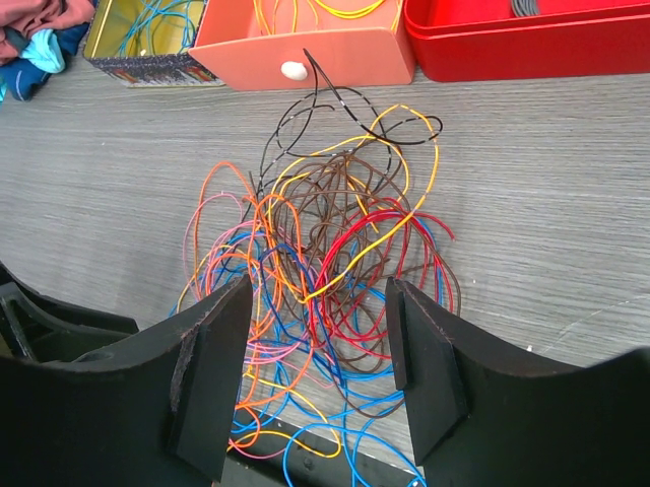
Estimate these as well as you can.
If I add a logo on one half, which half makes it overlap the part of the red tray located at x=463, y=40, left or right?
right
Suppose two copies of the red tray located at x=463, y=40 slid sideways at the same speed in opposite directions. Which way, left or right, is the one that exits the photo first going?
right
